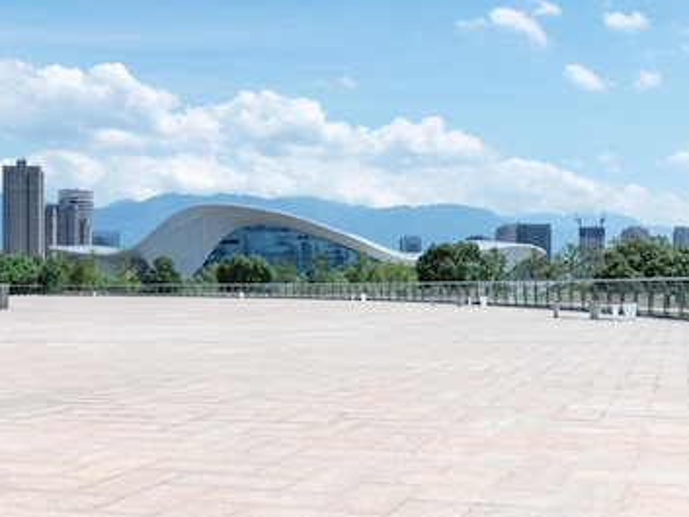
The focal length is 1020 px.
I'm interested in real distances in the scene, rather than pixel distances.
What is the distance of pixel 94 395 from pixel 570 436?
445cm

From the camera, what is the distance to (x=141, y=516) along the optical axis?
4.29m

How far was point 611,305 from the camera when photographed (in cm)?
3128

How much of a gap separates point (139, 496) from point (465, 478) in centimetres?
157

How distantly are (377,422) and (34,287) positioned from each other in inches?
3004

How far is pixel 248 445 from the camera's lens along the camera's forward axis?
6.05 meters

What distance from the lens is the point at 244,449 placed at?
5917 millimetres

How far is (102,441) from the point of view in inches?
247

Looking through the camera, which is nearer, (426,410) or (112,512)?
(112,512)

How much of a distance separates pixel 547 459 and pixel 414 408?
232 cm

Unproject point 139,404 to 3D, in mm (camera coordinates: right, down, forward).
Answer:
(-1637, 1172, 8206)

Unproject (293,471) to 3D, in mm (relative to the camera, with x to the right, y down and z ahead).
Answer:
(-260, 1094, 5250)

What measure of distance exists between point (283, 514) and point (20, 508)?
3.84ft

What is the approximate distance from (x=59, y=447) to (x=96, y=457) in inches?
18.5

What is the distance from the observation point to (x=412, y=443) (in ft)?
20.0

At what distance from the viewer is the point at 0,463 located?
558cm

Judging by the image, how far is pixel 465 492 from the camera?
15.5 ft

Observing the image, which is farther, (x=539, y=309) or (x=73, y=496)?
(x=539, y=309)

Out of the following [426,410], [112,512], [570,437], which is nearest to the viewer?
[112,512]

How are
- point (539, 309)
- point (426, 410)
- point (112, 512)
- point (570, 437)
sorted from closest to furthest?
1. point (112, 512)
2. point (570, 437)
3. point (426, 410)
4. point (539, 309)

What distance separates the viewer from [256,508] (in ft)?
14.5

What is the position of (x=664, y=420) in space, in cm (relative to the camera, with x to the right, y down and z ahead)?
(225, 114, 710)

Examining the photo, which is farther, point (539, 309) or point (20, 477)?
point (539, 309)
